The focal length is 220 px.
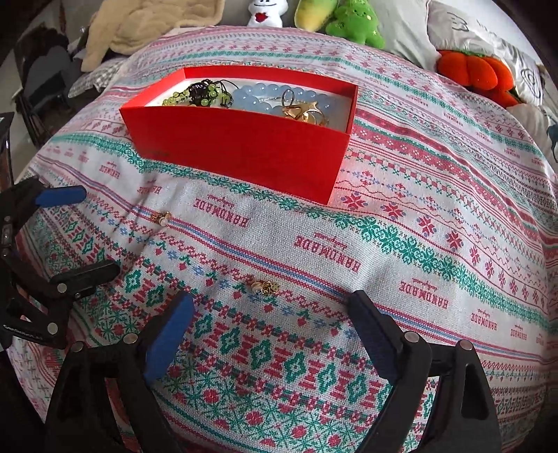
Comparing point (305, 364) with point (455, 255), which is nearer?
point (305, 364)

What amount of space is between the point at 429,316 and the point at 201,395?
0.137m

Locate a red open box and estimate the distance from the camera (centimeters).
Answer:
(237, 149), 12.8 centimeters

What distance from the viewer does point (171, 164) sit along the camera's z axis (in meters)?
0.163

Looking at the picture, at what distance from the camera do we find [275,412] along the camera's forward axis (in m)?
0.076

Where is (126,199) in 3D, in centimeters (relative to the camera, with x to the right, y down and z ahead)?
(-12.2, -3.0, 14.6)

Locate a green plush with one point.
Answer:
[355, 20]

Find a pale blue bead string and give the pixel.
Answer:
[264, 96]

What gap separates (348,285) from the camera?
11.1cm

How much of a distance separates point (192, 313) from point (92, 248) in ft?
0.344

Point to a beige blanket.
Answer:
(153, 24)

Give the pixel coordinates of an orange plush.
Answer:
[470,71]

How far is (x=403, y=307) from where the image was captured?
104 millimetres

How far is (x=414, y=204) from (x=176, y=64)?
42.1cm

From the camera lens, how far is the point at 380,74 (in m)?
0.250

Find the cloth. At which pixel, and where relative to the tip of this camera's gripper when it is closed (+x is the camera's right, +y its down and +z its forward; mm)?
(401, 243), offset (80, -31, -10)

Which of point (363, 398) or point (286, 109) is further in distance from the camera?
point (286, 109)

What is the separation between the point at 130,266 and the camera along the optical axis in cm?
11.6

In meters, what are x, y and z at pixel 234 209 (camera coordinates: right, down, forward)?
(-0.025, -0.016, 0.135)

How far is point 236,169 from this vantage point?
144mm

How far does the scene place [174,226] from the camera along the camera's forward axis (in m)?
0.132

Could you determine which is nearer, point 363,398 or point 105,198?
point 363,398

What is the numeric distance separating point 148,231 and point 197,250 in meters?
0.042
